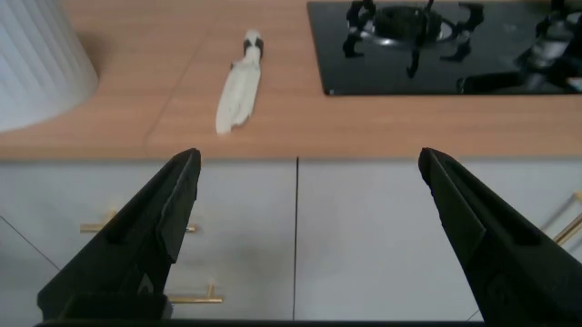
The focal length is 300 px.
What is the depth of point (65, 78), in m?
0.336
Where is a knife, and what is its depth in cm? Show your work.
Position in the image: (241, 85)
Edges: (226, 79), (257, 87)
Apparent span = sqrt((257 - 226)^2 + (87 - 79)^2) = 32 px
Real span ≈ 3.5 cm
Depth = focal length * real span / apparent span = 300 * 3.5 / 32 = 32.8 cm
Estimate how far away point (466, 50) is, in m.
0.421
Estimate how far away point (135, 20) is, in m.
0.491
